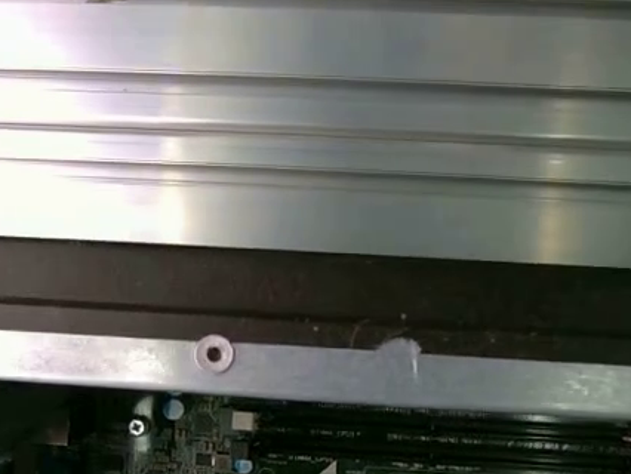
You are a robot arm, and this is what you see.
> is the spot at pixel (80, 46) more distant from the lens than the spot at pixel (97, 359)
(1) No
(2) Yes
(2) Yes
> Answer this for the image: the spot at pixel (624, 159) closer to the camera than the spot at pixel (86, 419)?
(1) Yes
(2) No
(2) No
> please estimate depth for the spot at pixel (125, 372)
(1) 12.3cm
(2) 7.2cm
(2) 7.2cm
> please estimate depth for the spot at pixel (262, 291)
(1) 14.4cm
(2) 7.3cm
(2) 7.3cm
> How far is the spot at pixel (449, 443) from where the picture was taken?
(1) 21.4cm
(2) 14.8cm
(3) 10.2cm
(1) 21.4cm
